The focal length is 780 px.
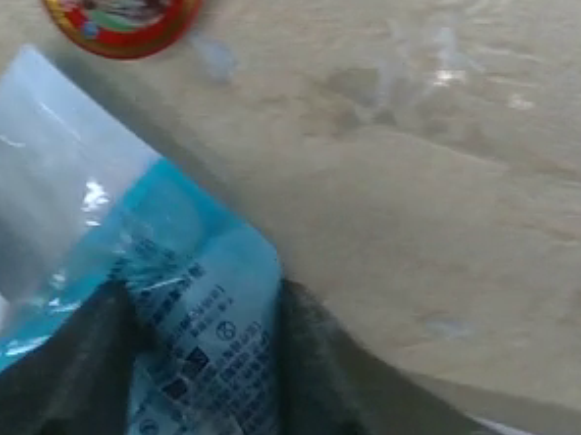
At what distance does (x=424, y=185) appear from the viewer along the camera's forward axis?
141 mm

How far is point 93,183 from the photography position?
5.20 inches

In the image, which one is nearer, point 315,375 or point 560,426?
point 315,375

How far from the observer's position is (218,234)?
0.134 metres

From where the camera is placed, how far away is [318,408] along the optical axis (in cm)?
8.6

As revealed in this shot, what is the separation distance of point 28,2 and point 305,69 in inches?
1.86

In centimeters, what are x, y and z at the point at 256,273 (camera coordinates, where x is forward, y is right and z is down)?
(13.7, -0.6, 1.0)

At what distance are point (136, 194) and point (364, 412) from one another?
0.063 meters

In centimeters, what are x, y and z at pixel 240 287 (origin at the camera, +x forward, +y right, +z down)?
(13.6, -0.9, 1.2)

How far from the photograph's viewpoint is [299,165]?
0.454 ft

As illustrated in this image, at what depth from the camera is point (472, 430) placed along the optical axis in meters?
0.082

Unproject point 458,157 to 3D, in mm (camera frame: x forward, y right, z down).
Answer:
(138, 29, -11)

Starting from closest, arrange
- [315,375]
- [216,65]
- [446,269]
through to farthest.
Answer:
[315,375] → [216,65] → [446,269]

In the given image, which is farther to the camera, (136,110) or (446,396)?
(446,396)

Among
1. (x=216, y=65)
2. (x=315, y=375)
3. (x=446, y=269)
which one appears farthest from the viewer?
(x=446, y=269)

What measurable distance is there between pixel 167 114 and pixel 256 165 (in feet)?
0.060

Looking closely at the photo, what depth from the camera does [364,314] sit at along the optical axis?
0.154 meters

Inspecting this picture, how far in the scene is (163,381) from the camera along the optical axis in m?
0.136

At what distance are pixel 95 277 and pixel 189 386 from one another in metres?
0.026

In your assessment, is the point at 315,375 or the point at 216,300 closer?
the point at 315,375

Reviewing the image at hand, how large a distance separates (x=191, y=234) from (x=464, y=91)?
0.052m

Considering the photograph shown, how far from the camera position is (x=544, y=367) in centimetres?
16.0
